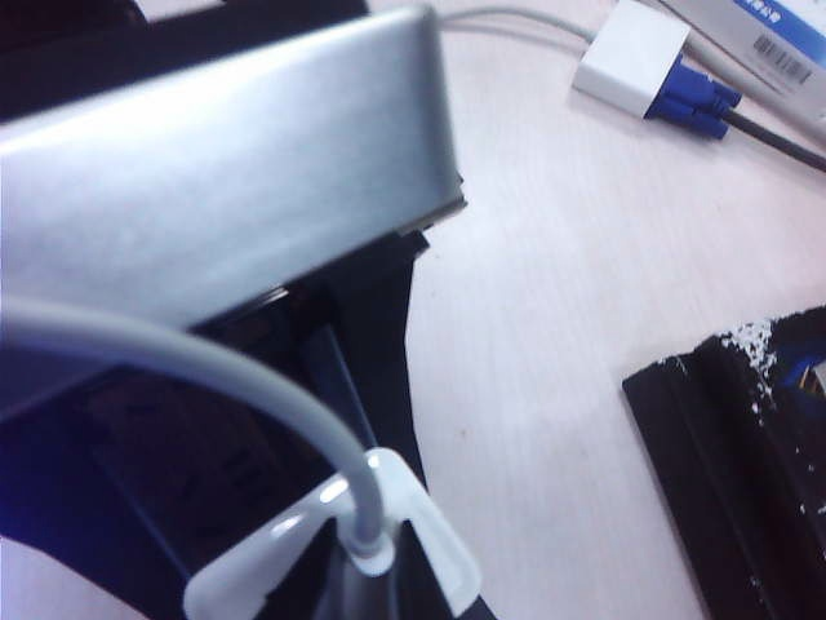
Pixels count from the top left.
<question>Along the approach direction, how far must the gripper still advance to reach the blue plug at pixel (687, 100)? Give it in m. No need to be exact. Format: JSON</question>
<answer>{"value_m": 0.20}</answer>
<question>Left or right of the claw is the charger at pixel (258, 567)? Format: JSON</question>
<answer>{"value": "left"}</answer>
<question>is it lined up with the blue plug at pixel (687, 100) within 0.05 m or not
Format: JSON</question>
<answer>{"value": false}</answer>
